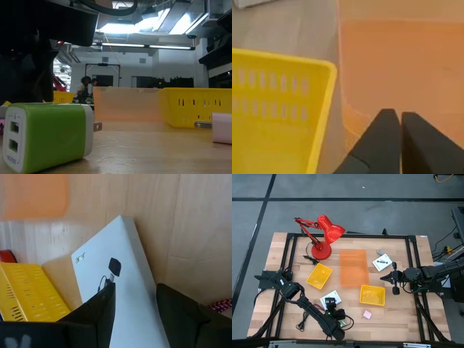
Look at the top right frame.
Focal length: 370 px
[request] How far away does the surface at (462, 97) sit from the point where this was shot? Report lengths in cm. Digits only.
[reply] 30.3
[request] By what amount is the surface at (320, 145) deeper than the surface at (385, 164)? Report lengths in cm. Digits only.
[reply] 12.4
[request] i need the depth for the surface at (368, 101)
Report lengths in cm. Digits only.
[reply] 29.4
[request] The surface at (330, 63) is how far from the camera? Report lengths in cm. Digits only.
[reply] 23.5
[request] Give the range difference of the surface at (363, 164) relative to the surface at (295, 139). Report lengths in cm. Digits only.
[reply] -18.8
